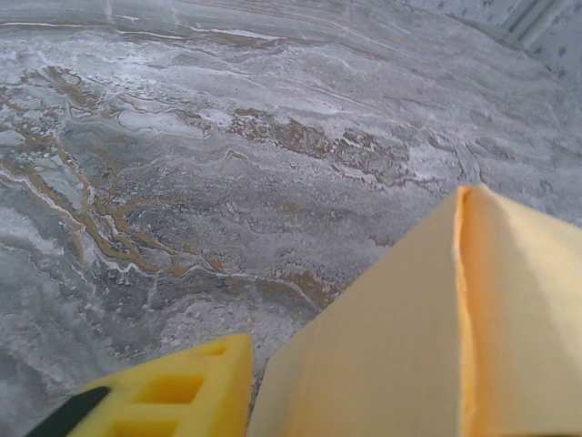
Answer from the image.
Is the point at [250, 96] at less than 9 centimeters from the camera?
No.

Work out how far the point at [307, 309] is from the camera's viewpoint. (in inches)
5.9 inches, roughly.

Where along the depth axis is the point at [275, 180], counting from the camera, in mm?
About 183 millimeters from the camera.

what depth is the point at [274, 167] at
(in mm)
Close to 188 millimeters.

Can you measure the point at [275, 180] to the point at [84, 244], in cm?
It comes to 9.1 centimeters.

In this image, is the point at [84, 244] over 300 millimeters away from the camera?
No.

